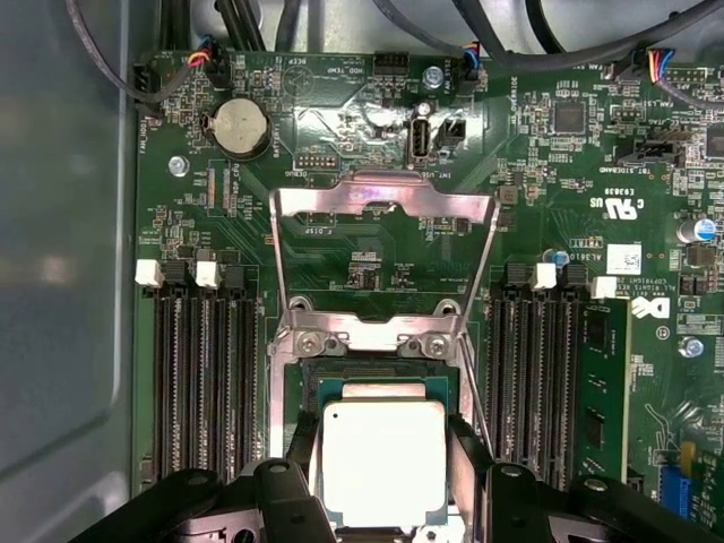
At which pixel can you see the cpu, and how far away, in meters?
(385, 458), 0.151 meters

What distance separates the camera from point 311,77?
0.553ft

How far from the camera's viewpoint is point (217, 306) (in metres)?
0.165

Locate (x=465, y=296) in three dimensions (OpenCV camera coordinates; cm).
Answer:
(3.9, 0.6, 16.6)

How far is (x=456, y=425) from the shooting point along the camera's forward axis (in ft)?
0.472

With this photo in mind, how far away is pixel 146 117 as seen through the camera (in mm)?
168

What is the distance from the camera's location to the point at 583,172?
0.555 feet

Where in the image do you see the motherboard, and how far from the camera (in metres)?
(373,260), 0.169 metres

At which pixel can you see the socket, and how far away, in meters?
(310, 387), 0.161 meters

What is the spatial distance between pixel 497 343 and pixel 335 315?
62 mm

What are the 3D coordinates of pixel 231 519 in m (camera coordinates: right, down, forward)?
(-0.027, 0.051, 0.095)

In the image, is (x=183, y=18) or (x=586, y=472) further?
(x=183, y=18)

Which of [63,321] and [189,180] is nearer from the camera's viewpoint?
[63,321]

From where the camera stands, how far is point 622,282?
0.170m

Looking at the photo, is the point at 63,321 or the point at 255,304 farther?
the point at 255,304

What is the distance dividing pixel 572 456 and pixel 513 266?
0.253 ft

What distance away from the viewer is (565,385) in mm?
166

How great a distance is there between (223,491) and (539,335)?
0.120 meters

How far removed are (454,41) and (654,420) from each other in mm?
169

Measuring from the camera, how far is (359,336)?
161mm
